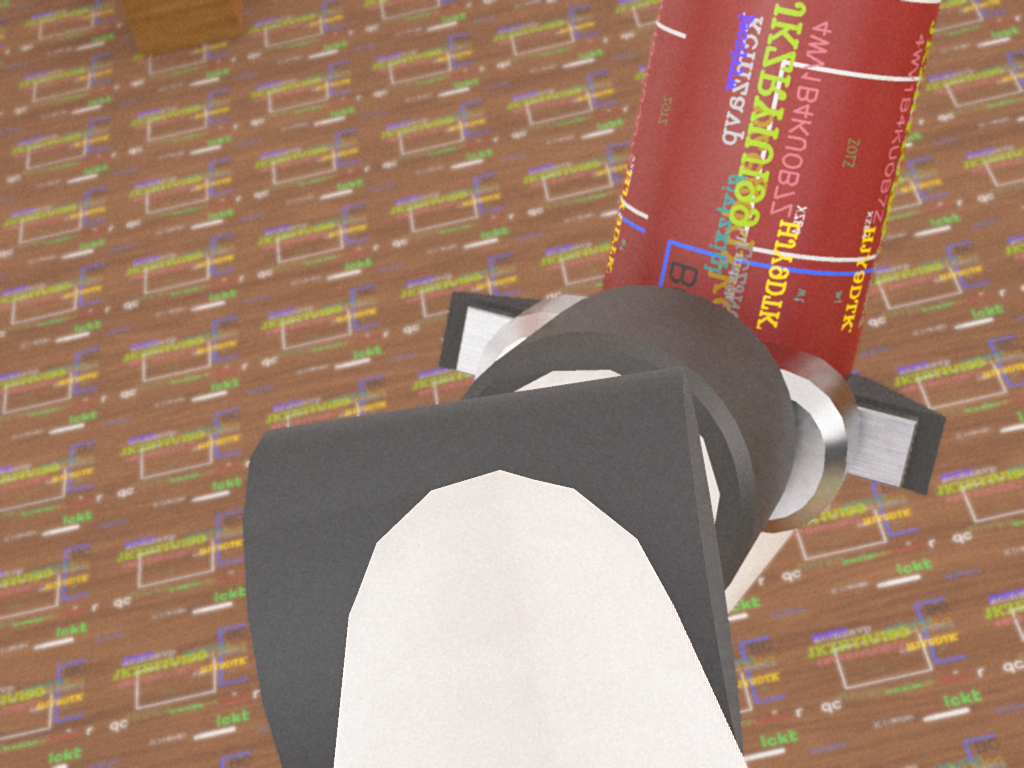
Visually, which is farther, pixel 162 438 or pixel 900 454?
pixel 162 438

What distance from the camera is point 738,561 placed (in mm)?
480

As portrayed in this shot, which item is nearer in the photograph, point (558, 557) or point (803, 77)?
point (558, 557)

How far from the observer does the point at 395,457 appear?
0.397 m

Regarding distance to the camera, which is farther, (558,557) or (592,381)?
(592,381)

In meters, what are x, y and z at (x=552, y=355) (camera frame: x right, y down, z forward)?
(0.009, -0.006, 0.479)

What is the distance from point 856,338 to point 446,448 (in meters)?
0.245

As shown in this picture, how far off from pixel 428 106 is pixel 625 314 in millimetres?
2513

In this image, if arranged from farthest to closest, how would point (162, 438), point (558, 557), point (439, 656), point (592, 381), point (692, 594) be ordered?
point (162, 438) > point (592, 381) > point (692, 594) > point (558, 557) > point (439, 656)

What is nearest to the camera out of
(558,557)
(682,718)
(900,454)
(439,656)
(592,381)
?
(682,718)

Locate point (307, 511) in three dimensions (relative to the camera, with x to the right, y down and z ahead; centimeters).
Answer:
(-3.7, 2.3, 39.1)

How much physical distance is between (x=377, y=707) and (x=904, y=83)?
0.345 meters

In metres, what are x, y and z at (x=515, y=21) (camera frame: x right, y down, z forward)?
(0.005, -0.520, 3.099)

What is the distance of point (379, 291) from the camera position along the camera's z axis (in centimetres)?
269.1

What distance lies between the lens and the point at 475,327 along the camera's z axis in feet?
1.926

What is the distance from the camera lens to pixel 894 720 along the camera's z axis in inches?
80.46

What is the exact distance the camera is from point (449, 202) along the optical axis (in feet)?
9.193

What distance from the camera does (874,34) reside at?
0.572 m

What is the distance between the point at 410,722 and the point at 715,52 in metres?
0.341

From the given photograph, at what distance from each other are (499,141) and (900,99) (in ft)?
7.588

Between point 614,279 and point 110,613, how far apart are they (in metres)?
1.826

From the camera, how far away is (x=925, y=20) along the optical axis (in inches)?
22.97

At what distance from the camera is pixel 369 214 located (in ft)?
9.242
